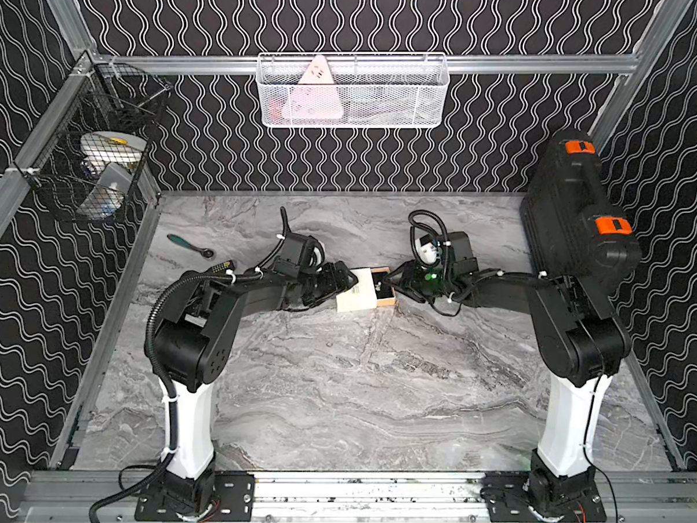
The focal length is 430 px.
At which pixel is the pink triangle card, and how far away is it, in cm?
(315, 97), 87.8 cm
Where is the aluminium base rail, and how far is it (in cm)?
(55, 500), 77.2 cm
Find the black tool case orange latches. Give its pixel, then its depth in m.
(585, 241), 0.814 m
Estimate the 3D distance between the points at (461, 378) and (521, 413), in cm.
12.7
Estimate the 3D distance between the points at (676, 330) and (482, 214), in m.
0.50
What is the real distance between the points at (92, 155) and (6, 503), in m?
0.62
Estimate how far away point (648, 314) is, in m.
0.93
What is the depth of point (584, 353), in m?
0.54
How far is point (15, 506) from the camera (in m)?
0.75
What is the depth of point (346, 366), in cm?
91.5
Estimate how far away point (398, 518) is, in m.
0.75
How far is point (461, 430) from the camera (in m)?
0.84
